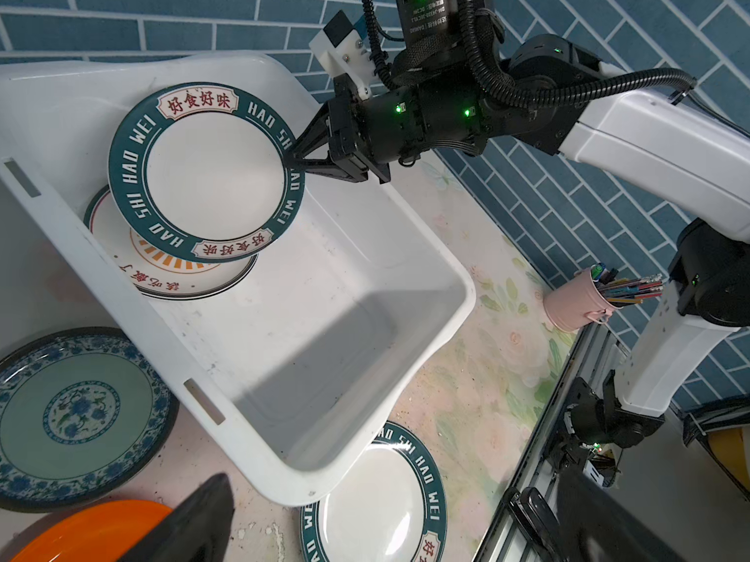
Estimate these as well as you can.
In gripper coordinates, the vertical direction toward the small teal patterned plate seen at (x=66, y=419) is down.
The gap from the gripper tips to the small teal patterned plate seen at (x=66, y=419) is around 36.9 cm.
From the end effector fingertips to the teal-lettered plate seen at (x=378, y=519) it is 34.7 cm.
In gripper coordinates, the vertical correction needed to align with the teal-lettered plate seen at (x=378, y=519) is 30.1 cm down.
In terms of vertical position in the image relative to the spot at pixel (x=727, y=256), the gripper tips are further down.
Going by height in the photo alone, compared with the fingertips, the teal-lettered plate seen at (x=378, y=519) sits lower.
